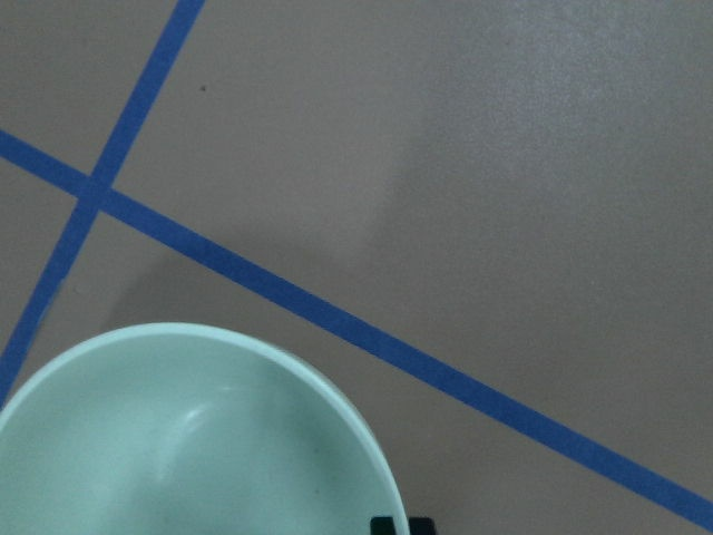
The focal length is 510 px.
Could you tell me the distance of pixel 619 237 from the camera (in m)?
0.188

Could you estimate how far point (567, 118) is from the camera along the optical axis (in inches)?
7.45

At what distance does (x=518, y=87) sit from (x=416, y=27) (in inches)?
1.76

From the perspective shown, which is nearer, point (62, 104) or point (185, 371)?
point (185, 371)

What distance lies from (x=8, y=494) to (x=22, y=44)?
0.556 feet

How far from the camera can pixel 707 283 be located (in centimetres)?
18.6

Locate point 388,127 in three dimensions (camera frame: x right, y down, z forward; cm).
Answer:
(1.2, -5.2, 19.5)

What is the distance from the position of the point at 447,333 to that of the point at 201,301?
0.096m

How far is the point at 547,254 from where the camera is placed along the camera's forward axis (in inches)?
7.48

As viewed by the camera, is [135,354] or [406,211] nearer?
[135,354]

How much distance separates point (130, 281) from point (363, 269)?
3.62 inches

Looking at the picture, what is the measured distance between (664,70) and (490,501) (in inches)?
6.73

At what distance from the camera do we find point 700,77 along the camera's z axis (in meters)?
0.185

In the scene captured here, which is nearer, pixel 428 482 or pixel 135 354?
pixel 135 354

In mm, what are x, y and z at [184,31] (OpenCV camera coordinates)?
(-67, -92, 201)

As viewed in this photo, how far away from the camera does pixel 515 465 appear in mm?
192

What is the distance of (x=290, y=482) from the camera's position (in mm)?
190

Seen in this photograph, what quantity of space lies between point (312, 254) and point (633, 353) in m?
0.124

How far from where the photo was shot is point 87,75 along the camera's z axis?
0.204 m

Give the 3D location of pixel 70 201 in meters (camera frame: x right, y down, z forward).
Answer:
(-0.114, -0.026, 0.205)

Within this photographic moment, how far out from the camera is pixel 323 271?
19.7 cm
